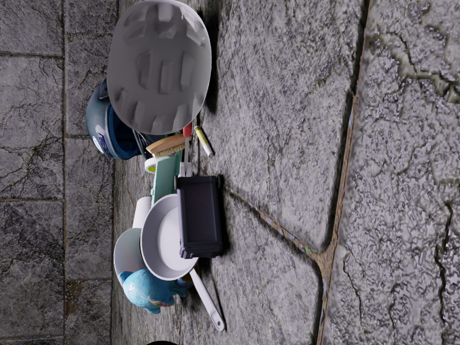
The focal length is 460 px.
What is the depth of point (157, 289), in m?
1.094
